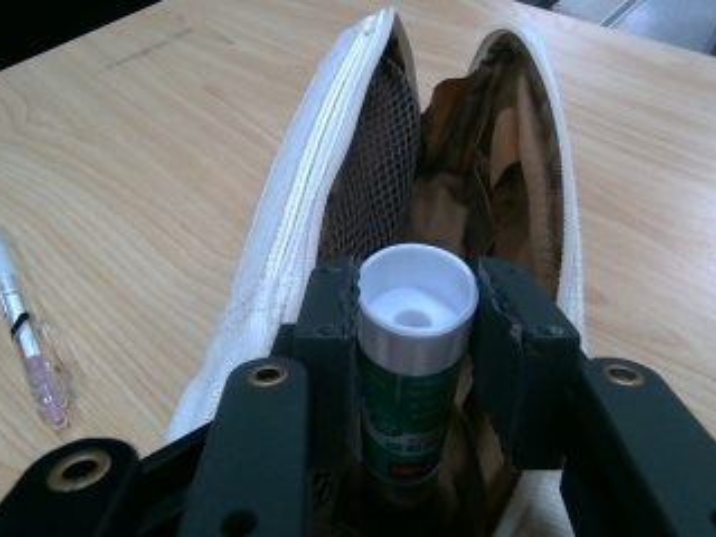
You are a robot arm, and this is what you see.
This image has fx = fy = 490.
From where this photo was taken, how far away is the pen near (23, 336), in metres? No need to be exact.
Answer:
Approximately 0.22 m.
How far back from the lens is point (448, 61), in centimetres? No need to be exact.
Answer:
Maybe 36 cm.
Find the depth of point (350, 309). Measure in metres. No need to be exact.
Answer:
Roughly 0.08 m.
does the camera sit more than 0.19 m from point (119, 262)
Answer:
Yes.
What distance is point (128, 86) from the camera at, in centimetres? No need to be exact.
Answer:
It's about 37 cm away.
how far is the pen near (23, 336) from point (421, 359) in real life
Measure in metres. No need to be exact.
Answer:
About 0.21 m, straight-line.
